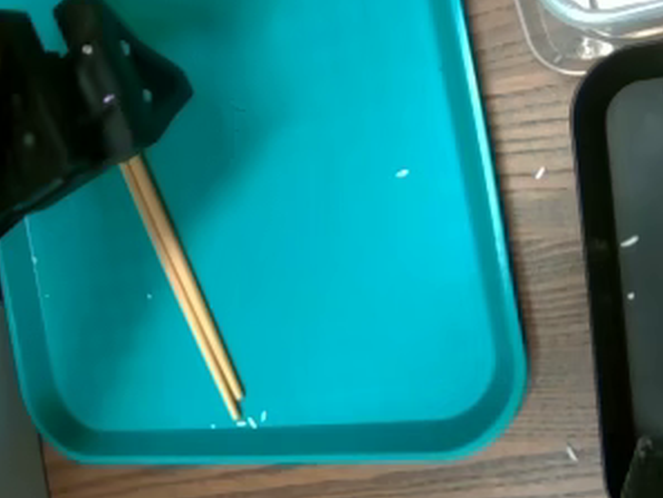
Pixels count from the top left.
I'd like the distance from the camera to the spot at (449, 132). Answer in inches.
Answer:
Around 12.8 in.
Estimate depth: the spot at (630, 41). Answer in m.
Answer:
Maybe 0.291 m.
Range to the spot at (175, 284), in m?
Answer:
Roughly 0.391 m from the viewpoint.
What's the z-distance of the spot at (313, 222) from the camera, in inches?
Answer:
14.1 in from the camera.
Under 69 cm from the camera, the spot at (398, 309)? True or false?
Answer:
true
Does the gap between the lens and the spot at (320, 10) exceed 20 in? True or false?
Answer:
false
